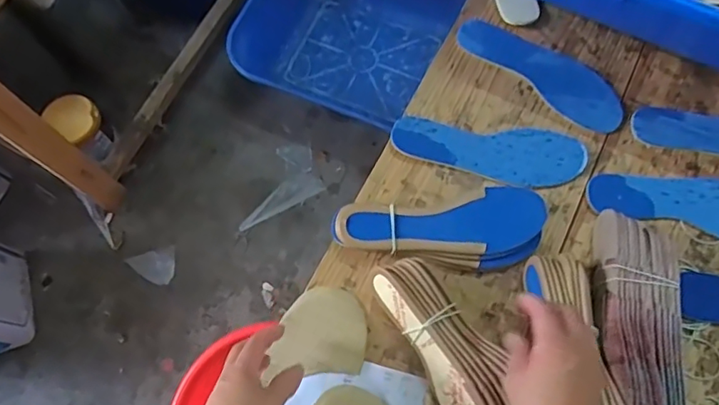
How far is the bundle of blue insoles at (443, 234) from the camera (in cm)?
63.0
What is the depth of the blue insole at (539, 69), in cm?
70.9
